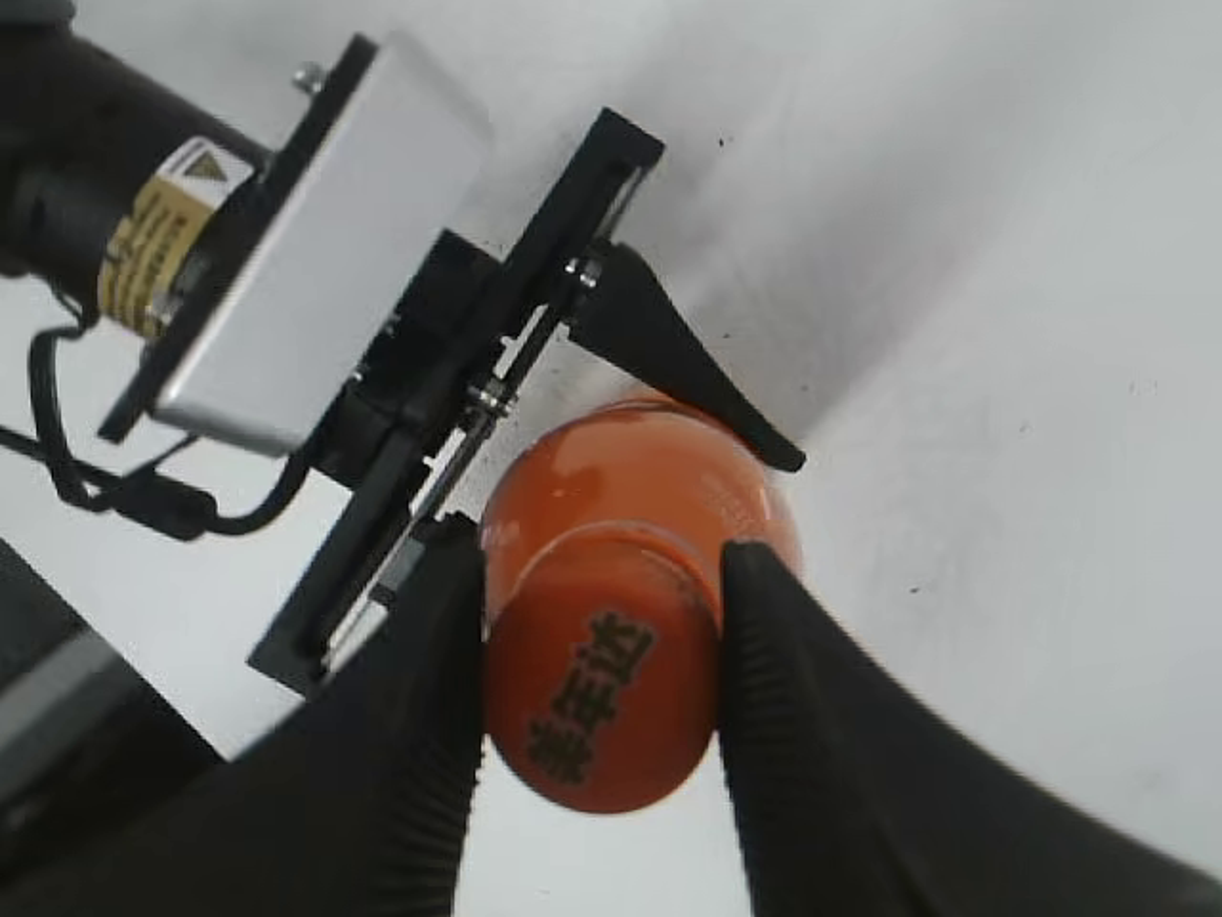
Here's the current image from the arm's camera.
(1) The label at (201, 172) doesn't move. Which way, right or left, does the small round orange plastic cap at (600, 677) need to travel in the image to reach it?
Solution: Left.
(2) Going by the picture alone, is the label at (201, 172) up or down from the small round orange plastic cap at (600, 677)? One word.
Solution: Up.
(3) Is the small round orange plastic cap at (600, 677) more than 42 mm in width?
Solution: Nope.
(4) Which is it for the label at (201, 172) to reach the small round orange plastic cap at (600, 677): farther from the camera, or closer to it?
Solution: Closer.
